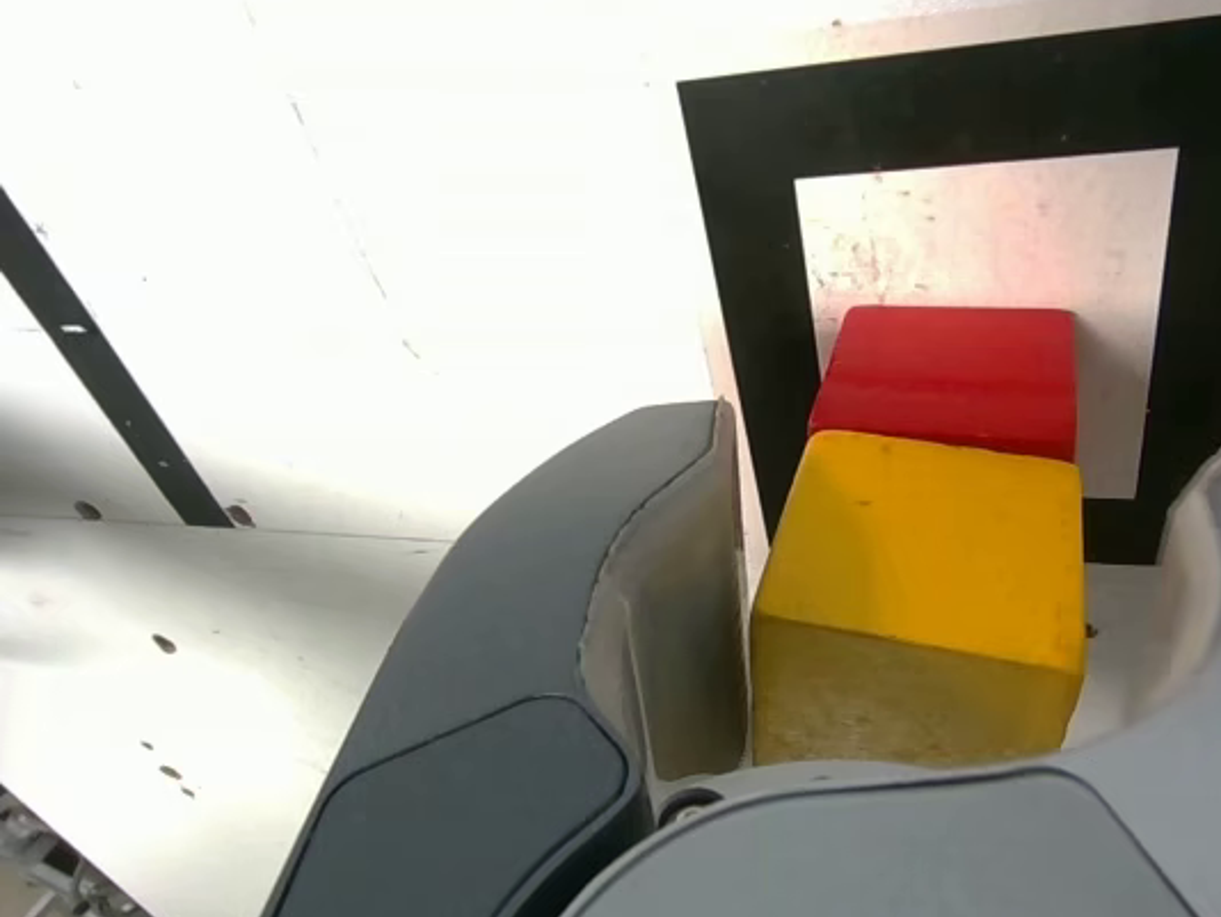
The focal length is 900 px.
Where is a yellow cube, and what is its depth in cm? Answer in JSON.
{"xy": [918, 611], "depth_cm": 10.9}
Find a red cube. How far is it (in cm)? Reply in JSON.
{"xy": [984, 378], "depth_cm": 14.4}
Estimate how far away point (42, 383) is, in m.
0.25
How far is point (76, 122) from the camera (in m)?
0.19
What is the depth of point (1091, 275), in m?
0.15
